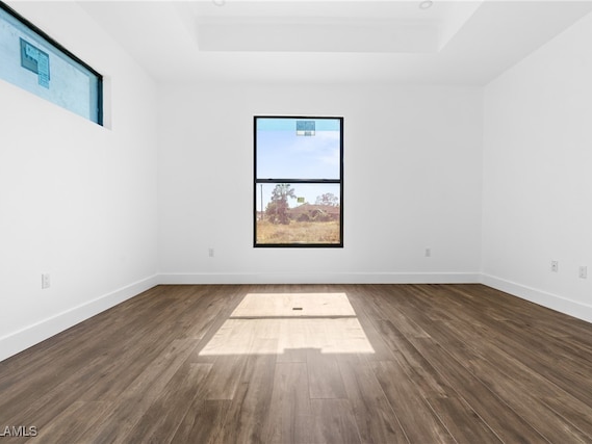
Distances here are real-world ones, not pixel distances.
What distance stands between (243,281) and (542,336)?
3373 mm

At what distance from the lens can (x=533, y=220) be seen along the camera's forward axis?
3.67 meters

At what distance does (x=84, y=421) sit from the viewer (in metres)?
1.46

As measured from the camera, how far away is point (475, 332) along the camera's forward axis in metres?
2.62

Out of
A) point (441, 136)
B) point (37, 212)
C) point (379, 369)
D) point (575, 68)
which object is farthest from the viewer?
point (441, 136)

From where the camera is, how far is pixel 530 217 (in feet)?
12.2

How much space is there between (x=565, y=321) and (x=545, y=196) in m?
1.35

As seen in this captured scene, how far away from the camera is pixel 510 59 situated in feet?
12.5

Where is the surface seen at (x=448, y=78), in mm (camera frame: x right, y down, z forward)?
(2064, -1937, 4354)

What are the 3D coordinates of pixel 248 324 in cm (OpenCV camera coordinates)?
(-42, 90, 283)

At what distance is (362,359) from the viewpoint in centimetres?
211

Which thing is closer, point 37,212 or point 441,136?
point 37,212

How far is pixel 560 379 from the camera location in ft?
6.02

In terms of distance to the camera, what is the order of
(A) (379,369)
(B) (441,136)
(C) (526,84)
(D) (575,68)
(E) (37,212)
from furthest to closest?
(B) (441,136), (C) (526,84), (D) (575,68), (E) (37,212), (A) (379,369)

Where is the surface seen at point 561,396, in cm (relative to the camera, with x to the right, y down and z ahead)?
(136, 90, 165)

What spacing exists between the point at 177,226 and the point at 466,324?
12.2 feet

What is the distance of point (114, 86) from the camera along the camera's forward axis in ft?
11.5

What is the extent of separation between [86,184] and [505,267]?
4865mm

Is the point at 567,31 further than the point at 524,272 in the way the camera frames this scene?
No

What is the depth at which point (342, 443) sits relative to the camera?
1.30m

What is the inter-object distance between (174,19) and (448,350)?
3718 mm

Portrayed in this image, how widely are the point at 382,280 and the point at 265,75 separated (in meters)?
3.23
